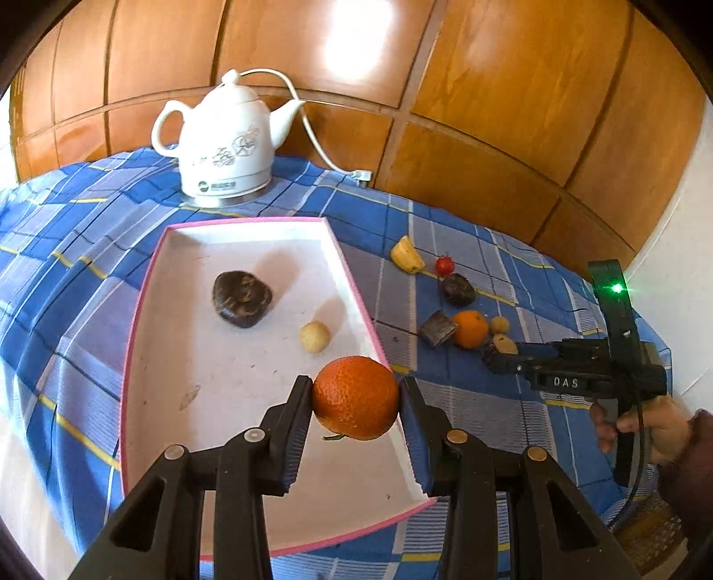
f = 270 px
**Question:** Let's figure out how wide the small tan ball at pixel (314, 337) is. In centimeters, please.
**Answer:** roughly 2.4 centimeters

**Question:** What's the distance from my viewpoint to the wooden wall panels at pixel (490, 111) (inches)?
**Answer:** roughly 13.8 inches

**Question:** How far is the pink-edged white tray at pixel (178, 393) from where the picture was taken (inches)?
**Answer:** roughly 6.5 inches

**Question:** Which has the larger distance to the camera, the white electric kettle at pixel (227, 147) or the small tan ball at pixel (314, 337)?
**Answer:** the white electric kettle

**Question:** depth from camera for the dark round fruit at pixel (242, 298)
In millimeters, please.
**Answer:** roughly 204 millimeters

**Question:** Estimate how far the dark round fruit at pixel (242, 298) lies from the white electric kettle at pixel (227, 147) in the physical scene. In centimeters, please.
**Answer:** roughly 22.5 centimeters

